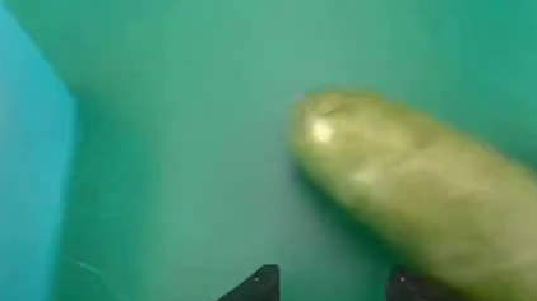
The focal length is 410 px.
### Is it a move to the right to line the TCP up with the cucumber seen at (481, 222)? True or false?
True

